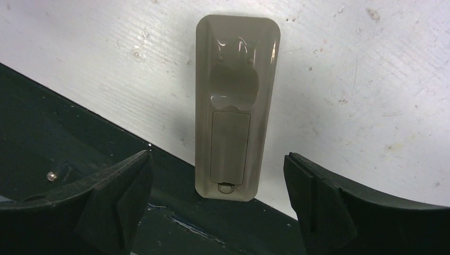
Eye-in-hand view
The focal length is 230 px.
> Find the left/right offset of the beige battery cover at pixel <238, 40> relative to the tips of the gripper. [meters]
right by 0.012 m
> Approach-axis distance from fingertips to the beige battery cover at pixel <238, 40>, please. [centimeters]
4.1 cm
